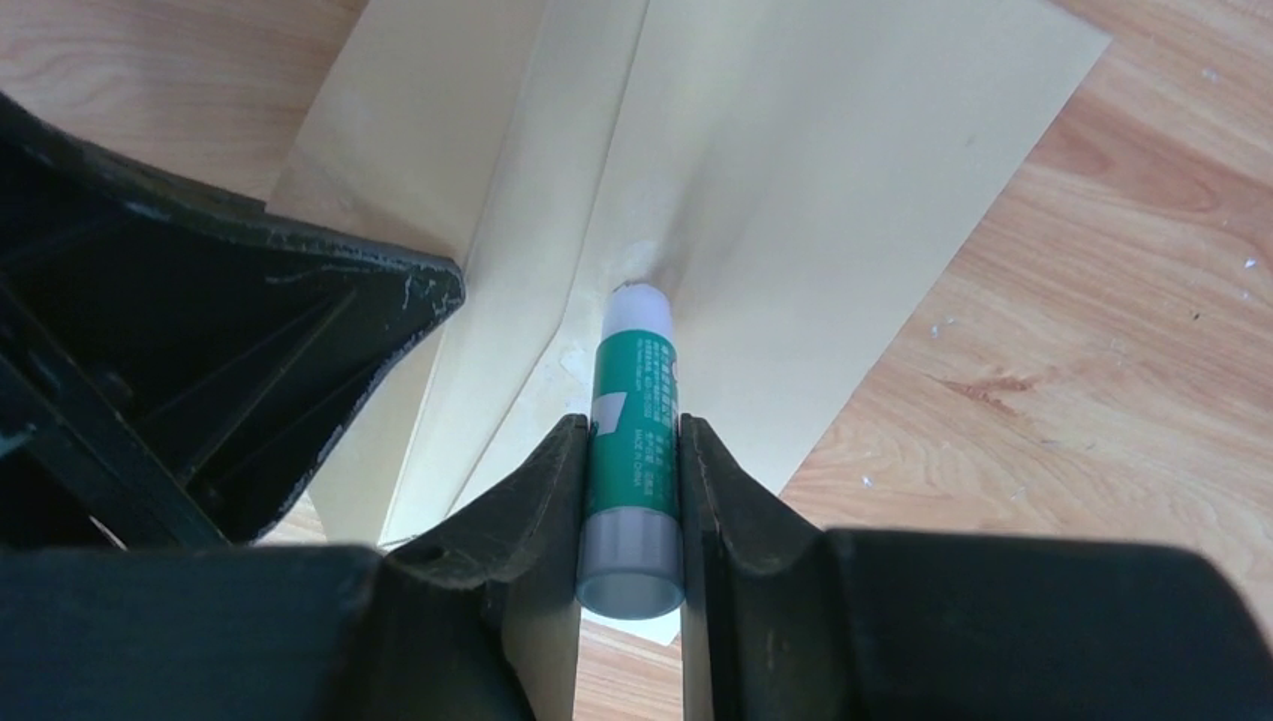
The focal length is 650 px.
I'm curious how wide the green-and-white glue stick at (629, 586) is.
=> Something like 1.7 cm.
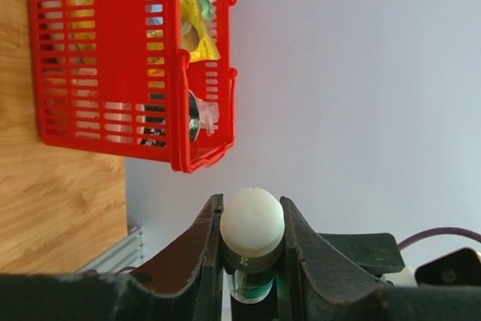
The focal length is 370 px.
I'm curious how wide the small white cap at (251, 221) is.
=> Something like 1.8 cm.
